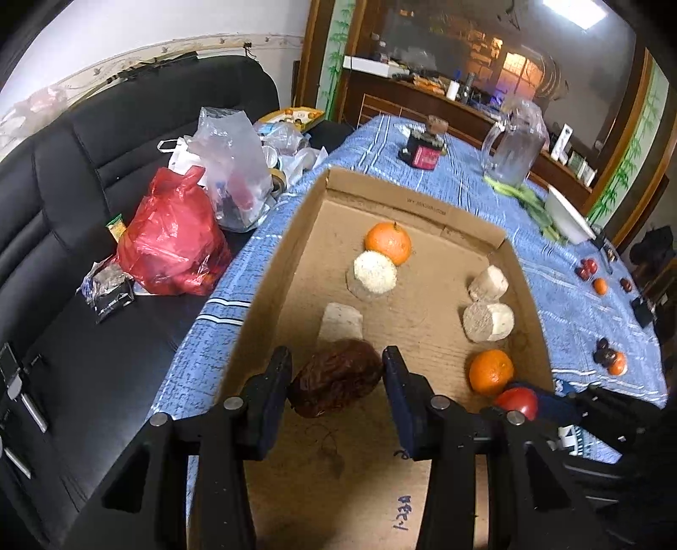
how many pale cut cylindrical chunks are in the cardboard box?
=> four
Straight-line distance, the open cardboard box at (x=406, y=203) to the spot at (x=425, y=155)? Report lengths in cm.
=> Approximately 18.0 centimetres.
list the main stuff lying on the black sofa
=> red plastic bag, clear plastic bag, packets/wrappers
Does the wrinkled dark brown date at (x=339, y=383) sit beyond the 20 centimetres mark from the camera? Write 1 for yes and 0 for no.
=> 0
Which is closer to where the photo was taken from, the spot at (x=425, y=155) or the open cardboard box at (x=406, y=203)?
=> The open cardboard box.
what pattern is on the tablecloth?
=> It's blue with white lines and stripes across it.
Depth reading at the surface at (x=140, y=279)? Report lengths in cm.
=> Approximately 42.6 centimetres.
